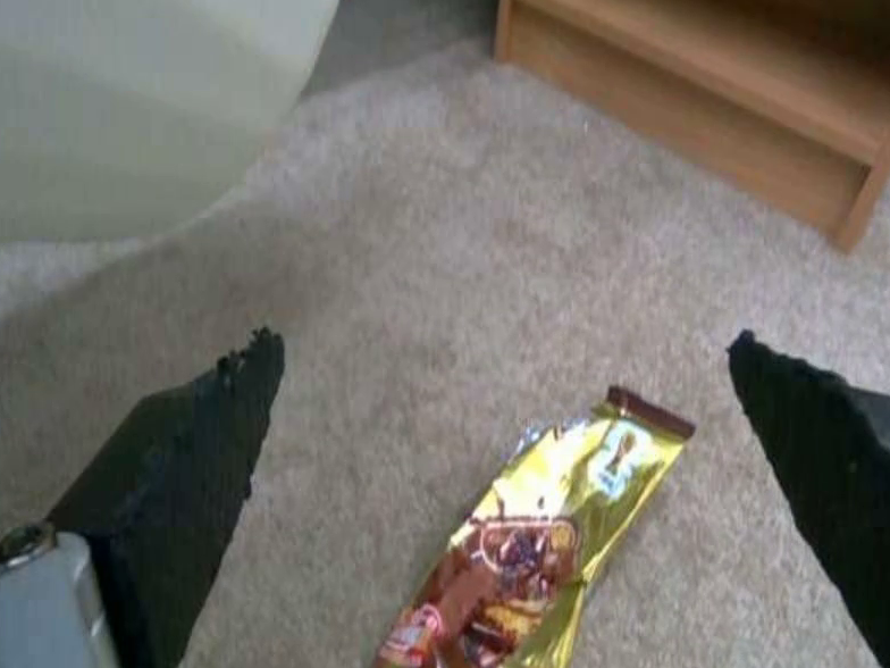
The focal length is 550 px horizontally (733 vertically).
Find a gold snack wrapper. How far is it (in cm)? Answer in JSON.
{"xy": [532, 549], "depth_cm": 26.3}
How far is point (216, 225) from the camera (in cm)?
40.4
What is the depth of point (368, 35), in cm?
64.8
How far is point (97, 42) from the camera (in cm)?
11.8
